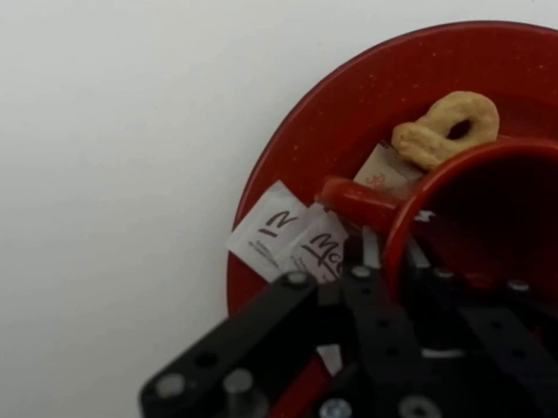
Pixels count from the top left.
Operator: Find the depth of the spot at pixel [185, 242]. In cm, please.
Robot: 22.5 centimetres
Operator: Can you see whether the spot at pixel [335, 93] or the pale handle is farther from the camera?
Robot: There isn't a pale handle in this view.
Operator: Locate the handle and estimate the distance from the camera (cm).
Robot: [359, 201], 17.4 centimetres
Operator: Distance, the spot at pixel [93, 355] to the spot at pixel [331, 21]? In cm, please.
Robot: 21.4 centimetres
